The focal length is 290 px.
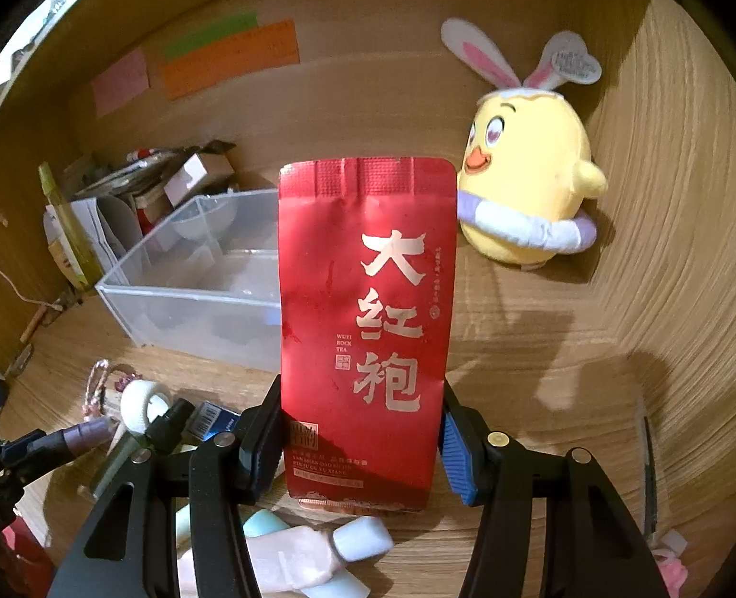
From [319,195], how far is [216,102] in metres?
0.37

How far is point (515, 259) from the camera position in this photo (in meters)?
0.24

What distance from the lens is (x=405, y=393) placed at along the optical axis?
8.4 cm

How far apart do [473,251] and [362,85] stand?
0.757 feet

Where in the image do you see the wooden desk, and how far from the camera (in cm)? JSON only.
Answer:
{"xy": [530, 374], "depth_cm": 18.1}

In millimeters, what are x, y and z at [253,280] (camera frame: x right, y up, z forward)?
(-113, 19, 277)

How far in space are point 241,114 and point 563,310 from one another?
0.43 metres

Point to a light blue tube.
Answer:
(335, 589)

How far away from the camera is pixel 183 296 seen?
5.97 inches

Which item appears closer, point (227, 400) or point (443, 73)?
point (227, 400)

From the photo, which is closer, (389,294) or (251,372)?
(389,294)

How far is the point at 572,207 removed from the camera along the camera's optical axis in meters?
0.19

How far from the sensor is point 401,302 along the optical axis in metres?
0.08

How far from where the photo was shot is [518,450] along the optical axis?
6.5cm

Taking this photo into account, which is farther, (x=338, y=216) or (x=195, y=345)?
(x=195, y=345)

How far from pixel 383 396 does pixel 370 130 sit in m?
0.33

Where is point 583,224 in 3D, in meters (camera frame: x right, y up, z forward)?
(0.177, 0.063, 0.190)

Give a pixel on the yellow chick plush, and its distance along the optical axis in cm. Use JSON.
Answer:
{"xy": [526, 183], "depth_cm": 19.5}

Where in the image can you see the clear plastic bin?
[191,298]

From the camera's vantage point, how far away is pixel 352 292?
82mm

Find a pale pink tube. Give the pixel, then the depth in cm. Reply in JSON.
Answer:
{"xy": [278, 555], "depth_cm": 8.8}

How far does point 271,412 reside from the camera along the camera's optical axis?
3.29 inches
